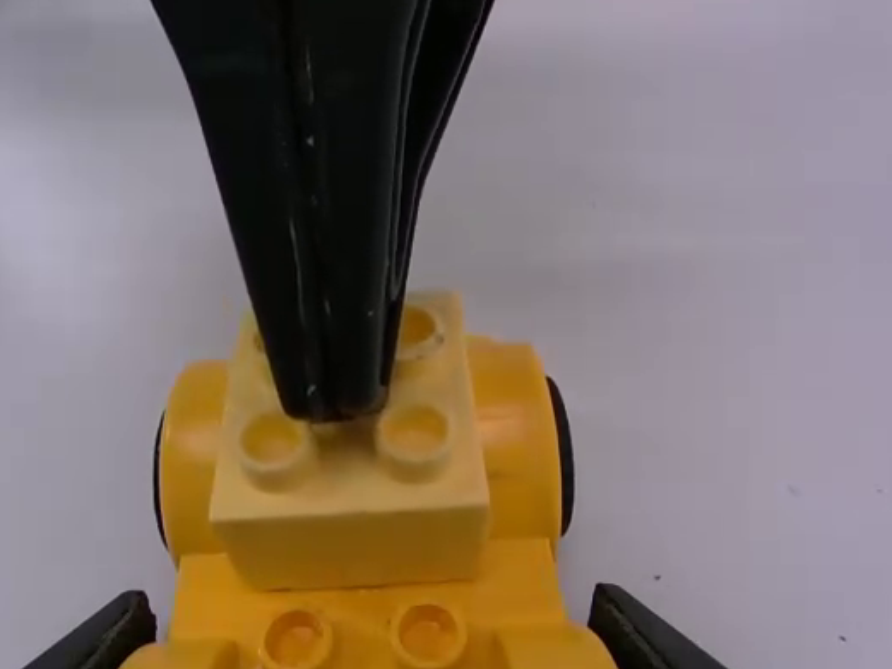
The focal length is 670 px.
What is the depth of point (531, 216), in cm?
18.0
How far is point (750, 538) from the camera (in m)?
0.111
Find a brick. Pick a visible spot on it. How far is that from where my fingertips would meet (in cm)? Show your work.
Where the fingertips would meet: pixel (373, 627), depth ≈ 9.5 cm
Brick: pixel (358, 539), depth ≈ 8.3 cm
Forward = object depth − fingertip depth = 8.3 − 9.5 = -1.2 cm
Right of the fingertips ≈ -0.2 cm
Down from the fingertips ≈ -1.5 cm
Straight-line distance = √(forward² + right² + down²) = √((-1.2)² + (-0.2)² + (-1.5)²) = 1.9 cm
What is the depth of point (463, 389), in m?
0.086
